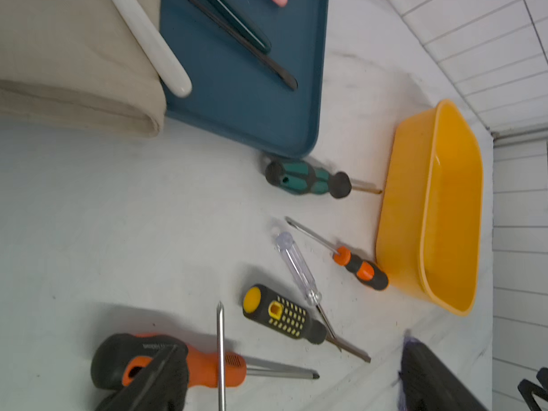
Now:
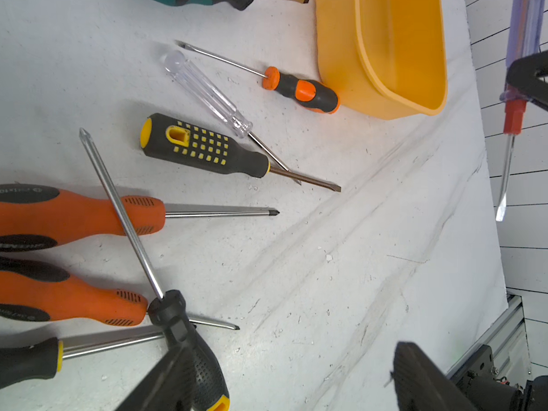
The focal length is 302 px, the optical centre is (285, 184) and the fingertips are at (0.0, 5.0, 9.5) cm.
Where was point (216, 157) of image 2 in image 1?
[294, 329]
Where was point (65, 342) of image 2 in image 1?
out of view
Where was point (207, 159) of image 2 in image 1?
[288, 330]
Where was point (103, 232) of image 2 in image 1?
[201, 384]
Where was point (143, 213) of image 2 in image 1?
[232, 372]
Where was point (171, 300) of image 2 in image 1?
out of view
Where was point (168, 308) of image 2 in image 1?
out of view
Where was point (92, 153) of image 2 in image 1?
[221, 324]
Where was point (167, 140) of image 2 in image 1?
[267, 313]
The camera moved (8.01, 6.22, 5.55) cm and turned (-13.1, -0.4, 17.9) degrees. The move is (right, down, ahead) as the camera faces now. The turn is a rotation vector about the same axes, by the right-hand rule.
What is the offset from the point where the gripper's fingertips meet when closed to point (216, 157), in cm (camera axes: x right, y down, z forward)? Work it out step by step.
Same point in image 1: (294, 329)
Lens distortion: small
Corrected for the turn = (294, 329) rotated by (13.1, 0.4, -17.9) degrees = (326, 243)
Parallax in x = 326 − 216 = 110 px
Pixels from centre = 326 − 285 = 41 px
Depth = (focal length × move right − pixels from centre × move ahead) ÷ parallax = (302 × 8.01 − 41 × 5.55) ÷ 110 = (2419.02 − 227.55) ÷ 110 = 2191.47 ÷ 110 = 19.9 cm
Right of the camera = (x − centre x) × depth ÷ focal length = (216 − 285) × 19.9 ÷ 302 = -4.5 cm
Down from the camera = (y − centre y) × depth ÷ focal length = (157 − 184) × 19.9 ÷ 302 = -1.8 cm
Offset = (right, down, depth) − fingertips = (-4.5, -1.8, 19.9) − (0.0, 5.0, 9.5) = (-4.5, -6.8, 10.4) cm
Between the fingers? no
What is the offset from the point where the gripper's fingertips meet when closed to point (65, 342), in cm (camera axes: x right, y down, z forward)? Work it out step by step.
Same point in image 1: out of view, so can't triangulate
Depth ≈ 16.7 cm
Right of the camera ≈ -12.2 cm
Down from the camera ≈ 8.2 cm
Offset = (right, down, depth) − fingertips = (-12.2, 8.2, 16.7) − (0.0, 5.0, 9.5) = (-12.2, 3.2, 7.2) cm
Between the fingers? no
